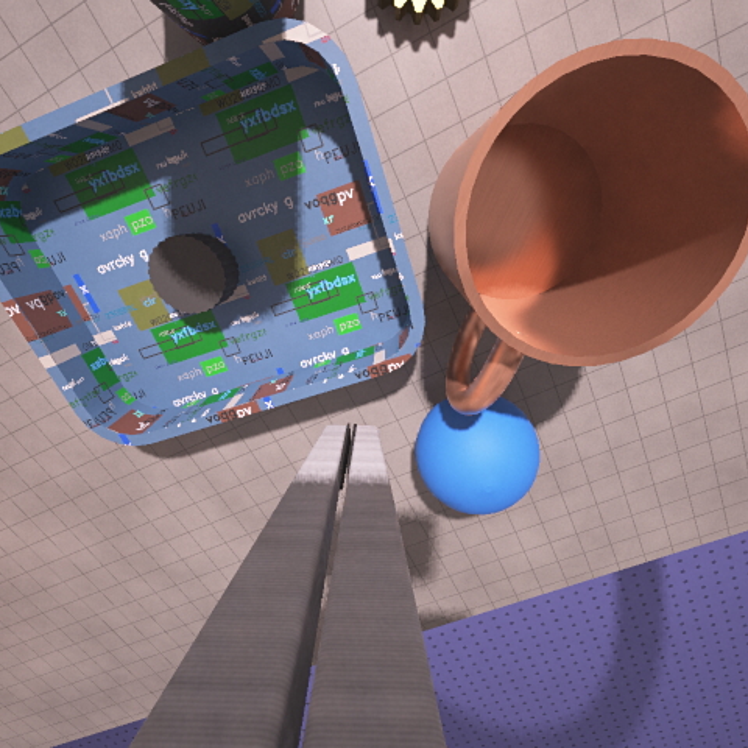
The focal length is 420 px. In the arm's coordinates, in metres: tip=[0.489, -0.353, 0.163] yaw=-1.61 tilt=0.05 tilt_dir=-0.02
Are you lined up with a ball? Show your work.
Ball: pixel (477, 457)
Spot straight below the gripper: (369, 337)
Offset right in the image ≈ 0.046 m
Offset up in the image ≈ -0.035 m
Image right, in the arm's axes = (cos(yaw), sin(yaw)) = (cos(-1.61), sin(-1.61)) = (-0.039, -0.999)
Image up, in the arm's axes = (-sin(yaw), cos(yaw)) = (0.999, -0.039)
Move = offset right × image right + offset up × image up = 0.046 × (-0.039, -0.999) + (-0.035) × (0.999, -0.039) = (-0.037, -0.045) m
Goal = tip + move = (0.489, -0.353) + (-0.037, -0.045) = (0.452, -0.398) m
Distance to move = √((-0.037)² + (-0.045)²) = 0.058 m
Lined up (within 0.02 m)? 0.058 ≥ 0.02, so no
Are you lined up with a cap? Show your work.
Cap: pixel (194, 271)
Spot straight below the gripper: (369, 337)
Offset right in the image ≈ -0.073 m
Offset up in the image ≈ 0.032 m
Image right, in the arm's axes = (cos(yaw), sin(yaw)) = (cos(-1.61), sin(-1.61)) = (-0.039, -0.999)
Image up, in the arm's axes = (-sin(yaw), cos(yaw)) = (0.999, -0.039)
Move = offset right × image right + offset up × image up = -0.073 × (-0.039, -0.999) + 0.032 × (0.999, -0.039) = (0.035, 0.072) m
Goal = tip + move = (0.489, -0.353) + (0.035, 0.072) = (0.524, -0.281) m
Distance to move = √(0.035² + 0.072²) = 0.080 m
Lined up (within 0.02 m)? 0.080 ≥ 0.02, so no
